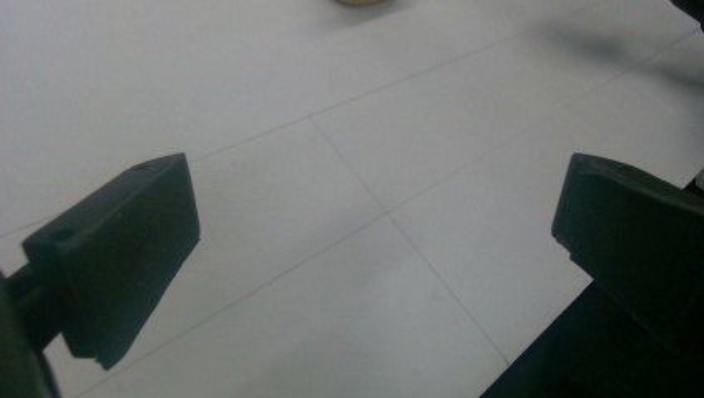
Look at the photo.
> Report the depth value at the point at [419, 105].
28.8 cm
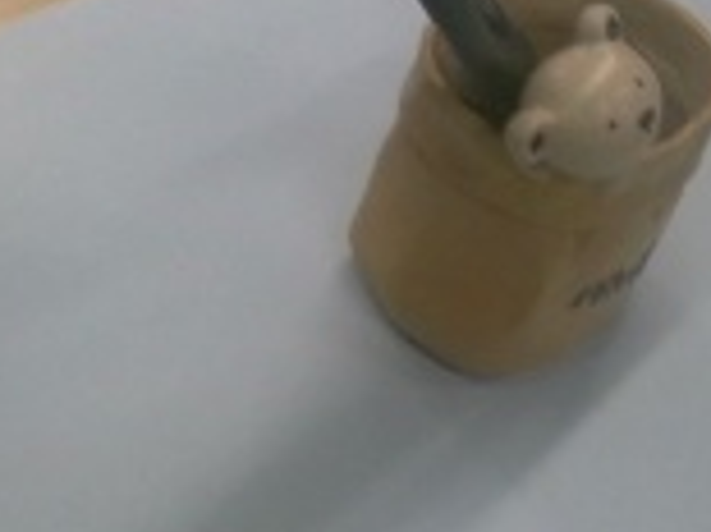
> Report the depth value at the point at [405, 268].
25.1 cm
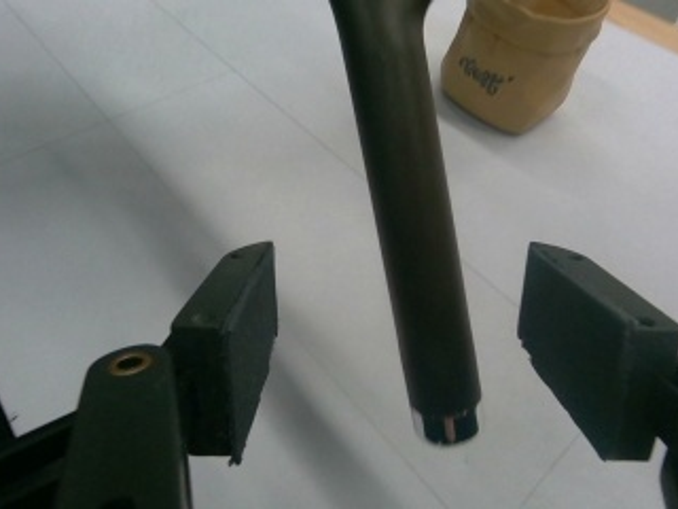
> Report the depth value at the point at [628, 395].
7.0 cm
